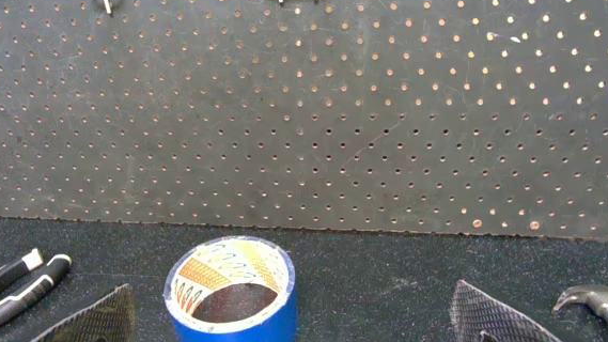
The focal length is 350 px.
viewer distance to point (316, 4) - 28.8 centimeters
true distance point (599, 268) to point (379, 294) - 19.3 centimeters
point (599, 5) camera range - 26.6 centimeters
